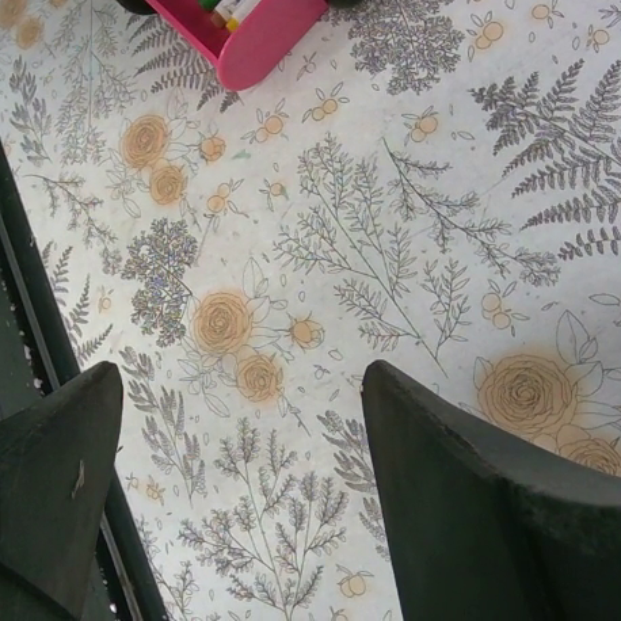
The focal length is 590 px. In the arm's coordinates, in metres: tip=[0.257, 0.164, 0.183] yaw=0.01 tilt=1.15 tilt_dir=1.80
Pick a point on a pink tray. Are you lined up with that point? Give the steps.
Pink tray: pixel (261, 31)
Where the gripper would land if it went straight down: (394, 404)
Error right in the image ≈ -0.056 m
Error up in the image ≈ 0.215 m
Image right, in the arm's axes = (cos(yaw), sin(yaw)) = (cos(0.01), sin(0.01)) = (1.000, 0.010)
Image up, in the arm's axes = (-sin(yaw), cos(yaw)) = (-0.010, 1.000)
Move = error right * image right + error up * image up = -0.056 * (1.000, 0.010) + 0.215 * (-0.010, 1.000) = (-0.058, 0.214) m
Goal = tip + move = (0.257, 0.164) + (-0.058, 0.214) = (0.199, 0.378) m
Length of the move = sqrt((-0.058)^2 + 0.214^2) = 0.222 m
Lined up (within 0.02 m)? 0.222 >= 0.02, so no
